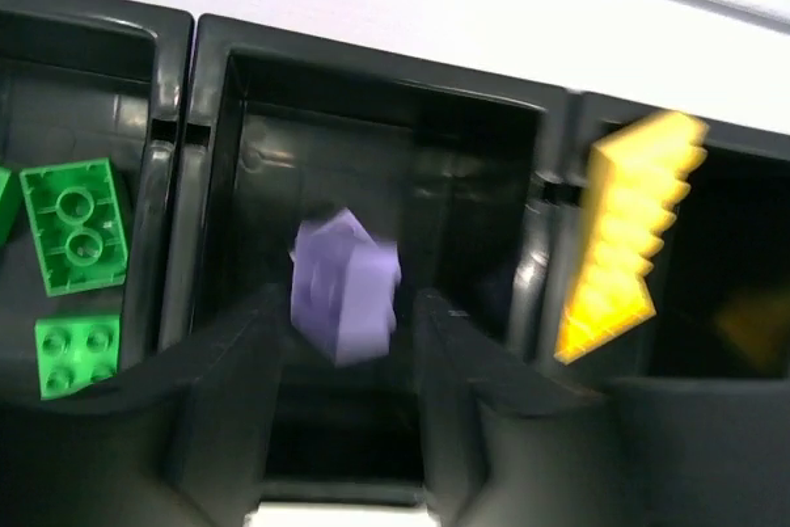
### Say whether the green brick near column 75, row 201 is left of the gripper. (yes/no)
Yes.

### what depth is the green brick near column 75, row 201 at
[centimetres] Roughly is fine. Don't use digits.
Twenty centimetres.

